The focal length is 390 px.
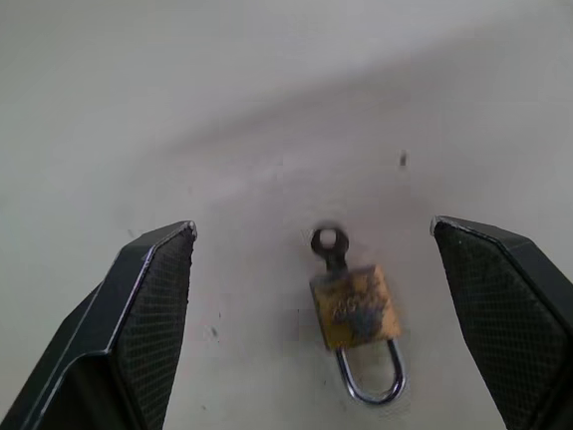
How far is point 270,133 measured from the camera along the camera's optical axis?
154 millimetres

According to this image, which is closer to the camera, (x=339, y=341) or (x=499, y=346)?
(x=499, y=346)

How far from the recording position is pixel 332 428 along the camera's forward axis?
11.3 centimetres

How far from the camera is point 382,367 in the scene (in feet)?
0.39

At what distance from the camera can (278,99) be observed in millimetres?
159

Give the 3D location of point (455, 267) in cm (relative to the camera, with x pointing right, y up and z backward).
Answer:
(4.0, -1.2, -9.2)

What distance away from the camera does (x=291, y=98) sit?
0.523 feet

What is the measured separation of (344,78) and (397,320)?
3.84 inches

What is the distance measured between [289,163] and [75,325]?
102 mm

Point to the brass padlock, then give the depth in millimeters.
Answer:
(355, 309), 119 millimeters

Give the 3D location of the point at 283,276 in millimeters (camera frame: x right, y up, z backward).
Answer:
(-1, -21, -132)

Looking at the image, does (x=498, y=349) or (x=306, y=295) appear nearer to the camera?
(x=498, y=349)

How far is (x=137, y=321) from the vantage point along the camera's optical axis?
64 millimetres

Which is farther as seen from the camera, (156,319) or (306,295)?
(306,295)

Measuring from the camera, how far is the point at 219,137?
0.504 feet

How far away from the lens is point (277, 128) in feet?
0.51

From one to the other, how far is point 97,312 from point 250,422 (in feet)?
0.22

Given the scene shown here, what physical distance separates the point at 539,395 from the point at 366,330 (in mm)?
56
